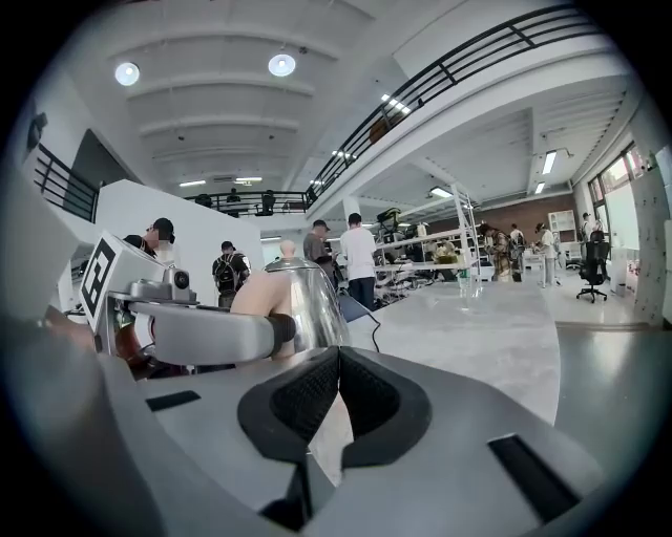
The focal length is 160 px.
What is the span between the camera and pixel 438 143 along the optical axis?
153.9 cm

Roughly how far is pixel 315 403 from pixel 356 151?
13.225 feet

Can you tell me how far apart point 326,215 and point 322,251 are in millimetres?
2460

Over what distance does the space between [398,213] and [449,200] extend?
0.808 metres

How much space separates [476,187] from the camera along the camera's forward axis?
10.751 ft

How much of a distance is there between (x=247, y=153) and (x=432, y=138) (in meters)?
6.613

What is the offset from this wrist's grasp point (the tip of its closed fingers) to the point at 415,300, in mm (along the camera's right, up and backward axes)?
(454, -136, -756)

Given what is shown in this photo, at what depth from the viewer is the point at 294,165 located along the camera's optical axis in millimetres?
5546

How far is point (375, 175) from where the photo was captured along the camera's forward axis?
7.996ft

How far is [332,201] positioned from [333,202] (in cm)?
6.0

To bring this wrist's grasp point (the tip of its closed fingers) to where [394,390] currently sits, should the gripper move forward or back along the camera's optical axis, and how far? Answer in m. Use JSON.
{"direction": "back", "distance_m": 0.046}

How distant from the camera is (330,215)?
4.483 m

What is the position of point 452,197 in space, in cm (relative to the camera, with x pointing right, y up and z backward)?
(135.5, 84.1, -156.7)

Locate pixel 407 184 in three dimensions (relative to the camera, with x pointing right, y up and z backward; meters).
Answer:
(1.653, 2.002, -3.347)

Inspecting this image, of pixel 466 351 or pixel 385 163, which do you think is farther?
pixel 385 163

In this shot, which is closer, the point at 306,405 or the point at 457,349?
the point at 306,405

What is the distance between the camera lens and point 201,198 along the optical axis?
147.46 inches

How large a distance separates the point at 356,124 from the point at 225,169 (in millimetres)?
5739

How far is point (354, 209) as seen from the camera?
3231 mm

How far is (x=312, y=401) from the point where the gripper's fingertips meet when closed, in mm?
43

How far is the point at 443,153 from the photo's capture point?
7.054 ft

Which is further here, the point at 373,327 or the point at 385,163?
the point at 385,163

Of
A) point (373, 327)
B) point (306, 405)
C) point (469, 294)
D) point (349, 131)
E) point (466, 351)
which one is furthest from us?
point (349, 131)

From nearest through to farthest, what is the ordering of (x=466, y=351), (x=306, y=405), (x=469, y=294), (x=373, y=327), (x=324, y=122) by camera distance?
(x=306, y=405)
(x=466, y=351)
(x=373, y=327)
(x=469, y=294)
(x=324, y=122)

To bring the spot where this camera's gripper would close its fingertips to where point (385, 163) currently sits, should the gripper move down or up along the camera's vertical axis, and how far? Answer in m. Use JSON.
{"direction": "up", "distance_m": 1.712}

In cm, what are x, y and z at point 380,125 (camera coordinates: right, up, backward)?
(76.2, 258.4, -224.5)

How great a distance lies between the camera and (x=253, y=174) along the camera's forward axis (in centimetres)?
635.3
